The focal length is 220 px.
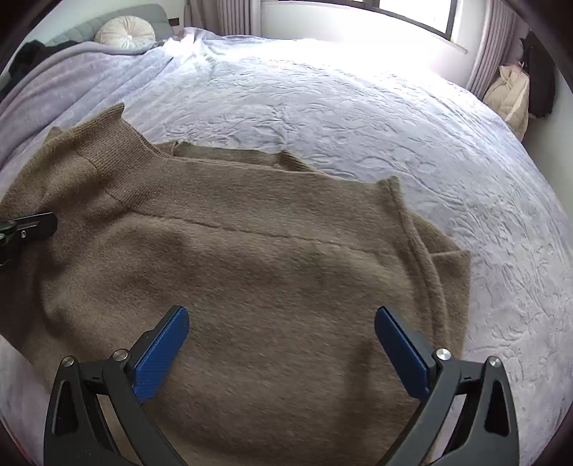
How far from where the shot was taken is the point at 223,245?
14.7cm

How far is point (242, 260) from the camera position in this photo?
0.14 m

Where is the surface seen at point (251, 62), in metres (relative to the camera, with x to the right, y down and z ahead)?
(-0.085, -0.526, 0.472)

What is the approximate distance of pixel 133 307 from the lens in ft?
0.39

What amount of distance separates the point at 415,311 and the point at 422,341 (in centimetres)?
5.5

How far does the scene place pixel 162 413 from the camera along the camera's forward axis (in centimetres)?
8.6

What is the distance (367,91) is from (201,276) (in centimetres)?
44.9

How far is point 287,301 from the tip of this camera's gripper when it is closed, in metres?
0.004

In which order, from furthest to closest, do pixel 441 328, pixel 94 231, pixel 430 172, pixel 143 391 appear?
pixel 430 172 → pixel 94 231 → pixel 441 328 → pixel 143 391

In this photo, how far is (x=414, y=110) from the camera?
299 mm

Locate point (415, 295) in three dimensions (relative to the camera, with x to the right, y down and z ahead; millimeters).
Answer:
(89, 33, 125)

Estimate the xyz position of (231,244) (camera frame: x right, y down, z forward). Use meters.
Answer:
(-0.034, 0.000, 0.147)

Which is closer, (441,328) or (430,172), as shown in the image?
(441,328)

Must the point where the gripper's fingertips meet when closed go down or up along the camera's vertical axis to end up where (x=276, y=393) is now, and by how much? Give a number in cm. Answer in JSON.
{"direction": "down", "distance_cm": 3.9}

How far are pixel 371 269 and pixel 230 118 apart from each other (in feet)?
0.83

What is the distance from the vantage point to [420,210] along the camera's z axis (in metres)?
0.18

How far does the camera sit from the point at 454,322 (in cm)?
11.3

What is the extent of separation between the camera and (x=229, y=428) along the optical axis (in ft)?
0.28

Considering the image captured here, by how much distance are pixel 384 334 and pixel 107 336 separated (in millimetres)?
166

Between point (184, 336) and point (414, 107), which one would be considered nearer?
point (184, 336)

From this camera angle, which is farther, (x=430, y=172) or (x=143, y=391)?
(x=430, y=172)

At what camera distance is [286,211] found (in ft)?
0.55

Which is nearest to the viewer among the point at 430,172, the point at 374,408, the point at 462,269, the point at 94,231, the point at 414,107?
the point at 374,408

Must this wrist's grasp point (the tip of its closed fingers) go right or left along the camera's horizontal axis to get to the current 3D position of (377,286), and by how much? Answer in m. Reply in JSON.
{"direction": "right", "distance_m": 0.061}

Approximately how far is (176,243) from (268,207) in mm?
75

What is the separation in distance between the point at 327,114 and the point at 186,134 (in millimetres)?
192

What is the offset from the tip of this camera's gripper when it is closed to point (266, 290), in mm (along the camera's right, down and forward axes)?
(-10, -9, 2)
